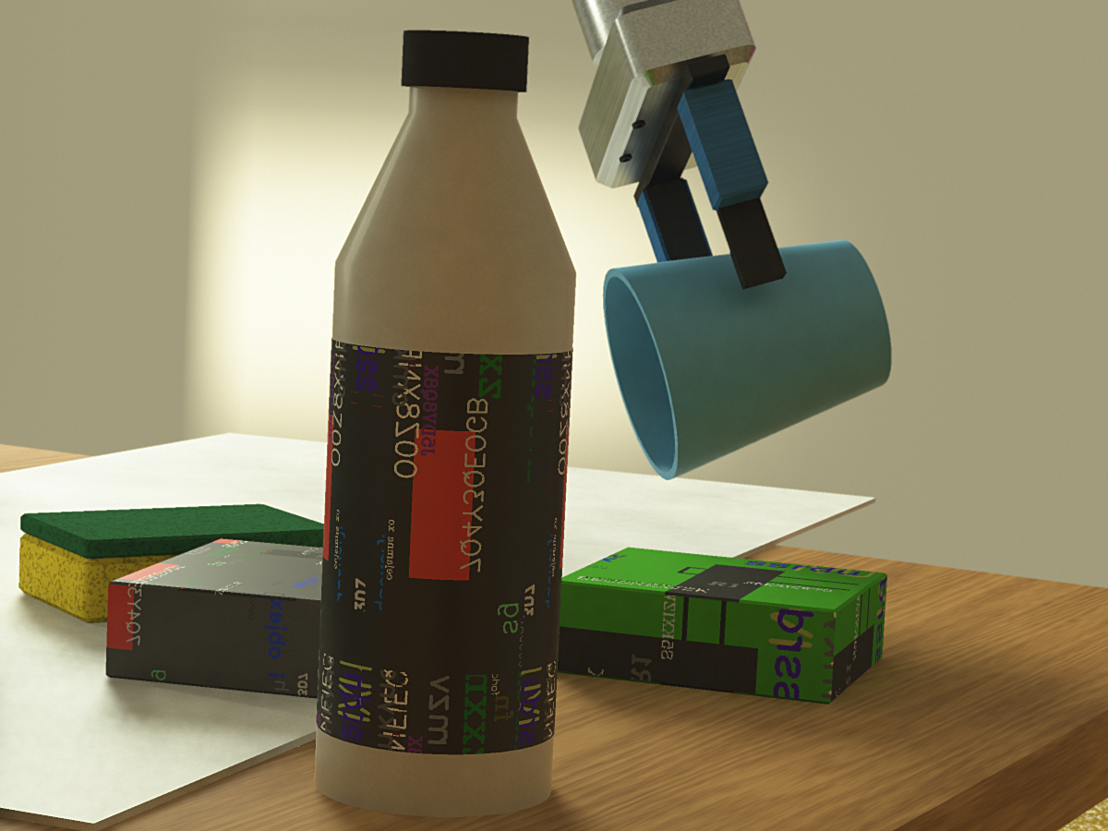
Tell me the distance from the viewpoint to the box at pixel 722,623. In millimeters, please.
roughly 753 mm
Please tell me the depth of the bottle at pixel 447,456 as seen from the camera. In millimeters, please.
roughly 593 mm
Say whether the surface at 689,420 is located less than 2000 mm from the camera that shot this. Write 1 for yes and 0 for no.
1
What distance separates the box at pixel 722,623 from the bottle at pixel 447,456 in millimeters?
roughly 184 mm
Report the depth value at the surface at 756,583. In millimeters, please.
roughly 781 mm
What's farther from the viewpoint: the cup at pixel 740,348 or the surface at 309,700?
the cup at pixel 740,348
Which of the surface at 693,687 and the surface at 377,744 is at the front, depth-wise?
the surface at 377,744
